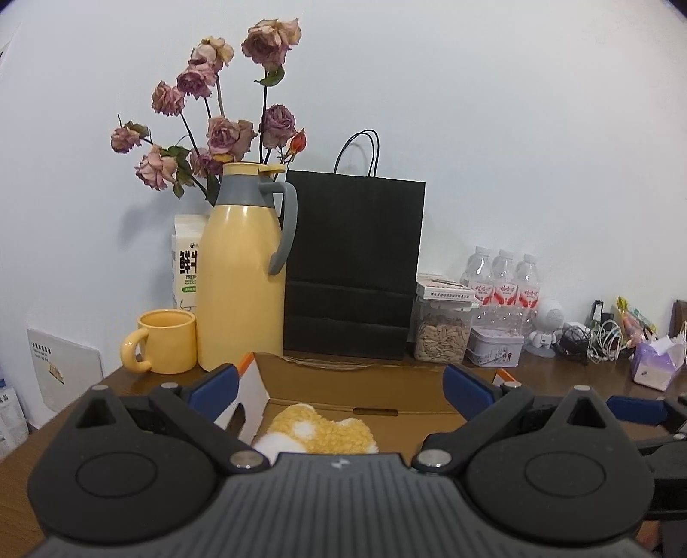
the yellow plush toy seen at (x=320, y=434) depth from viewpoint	25.9 cm.
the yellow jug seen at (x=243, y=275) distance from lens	42.0 cm.
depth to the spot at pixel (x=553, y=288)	67.4 cm.
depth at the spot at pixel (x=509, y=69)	57.4 cm.
